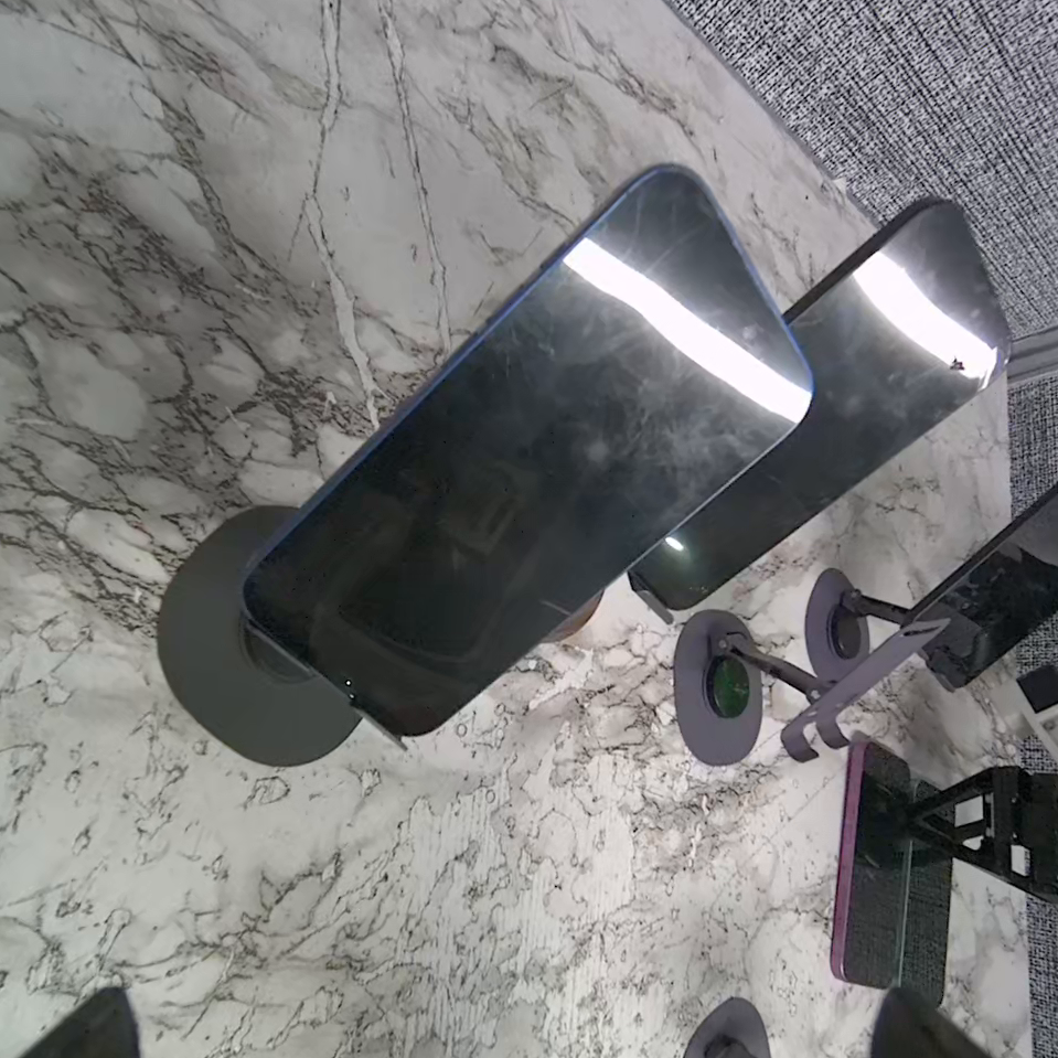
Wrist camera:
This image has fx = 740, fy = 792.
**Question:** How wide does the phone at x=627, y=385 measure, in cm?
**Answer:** Approx. 6.7 cm.

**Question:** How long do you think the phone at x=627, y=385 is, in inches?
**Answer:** Approx. 5.5 in.

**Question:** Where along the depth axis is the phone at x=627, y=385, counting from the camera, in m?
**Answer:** Approx. 0.172 m.

